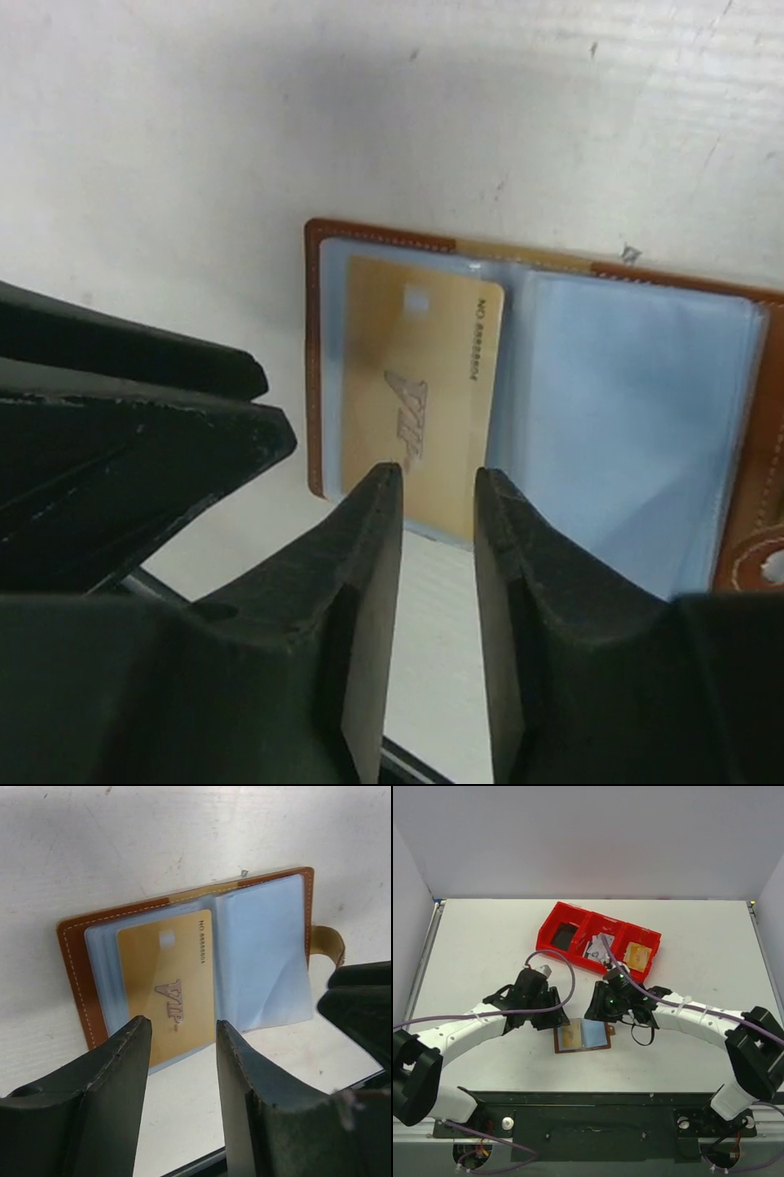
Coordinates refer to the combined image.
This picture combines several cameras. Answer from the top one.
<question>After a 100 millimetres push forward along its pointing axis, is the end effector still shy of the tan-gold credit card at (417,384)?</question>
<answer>nope</answer>
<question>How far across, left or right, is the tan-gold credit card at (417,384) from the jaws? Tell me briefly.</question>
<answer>Roughly 7 millimetres left.</answer>
